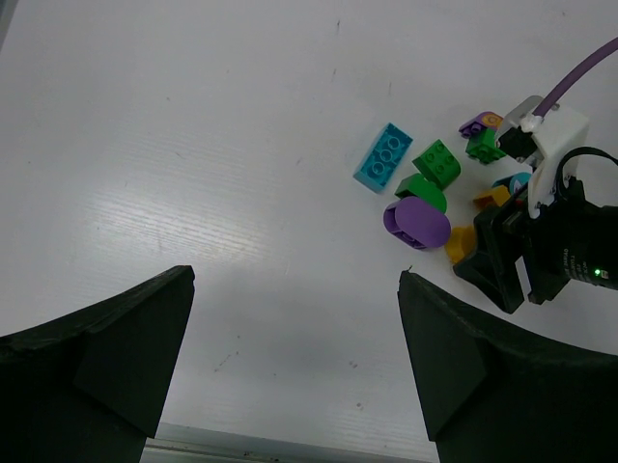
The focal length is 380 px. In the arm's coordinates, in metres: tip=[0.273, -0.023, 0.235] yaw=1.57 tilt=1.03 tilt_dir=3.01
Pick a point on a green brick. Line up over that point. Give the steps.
Green brick: at (436, 163)
Going straight down, the gripper lands at: (254, 280)
Gap right in the image ≈ 0.184 m
Gap up in the image ≈ 0.123 m
Image right, in the arm's axes = (cos(yaw), sin(yaw)) = (cos(1.57), sin(1.57)) = (0.001, 1.000)
Image up, in the arm's axes = (-sin(yaw), cos(yaw)) = (-1.000, 0.001)
Move = gap right × image right + gap up × image up = 0.184 × (0.001, 1.000) + 0.123 × (-1.000, 0.001) = (-0.123, 0.184) m
Goal = tip + move = (0.273, -0.023) + (-0.123, 0.184) = (0.150, 0.161) m
Distance to move = √((-0.123)² + 0.184²) = 0.221 m
Lined up already (within 0.02 m)? 0.221 ≥ 0.02, so no
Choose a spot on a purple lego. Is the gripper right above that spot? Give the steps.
Purple lego: at (410, 219)
Going straight down, the gripper lands at: (254, 280)
Gap right in the image ≈ 0.148 m
Gap up in the image ≈ 0.060 m
Image right, in the arm's axes = (cos(yaw), sin(yaw)) = (cos(1.57), sin(1.57)) = (0.001, 1.000)
Image up, in the arm's axes = (-sin(yaw), cos(yaw)) = (-1.000, 0.001)
Move = gap right × image right + gap up × image up = 0.148 × (0.001, 1.000) + 0.060 × (-1.000, 0.001) = (-0.060, 0.148) m
Goal = tip + move = (0.273, -0.023) + (-0.060, 0.148) = (0.213, 0.125) m
Distance to move = √((-0.060)² + 0.148²) = 0.160 m
Lined up (within 0.02 m)? 0.160 ≥ 0.02, so no
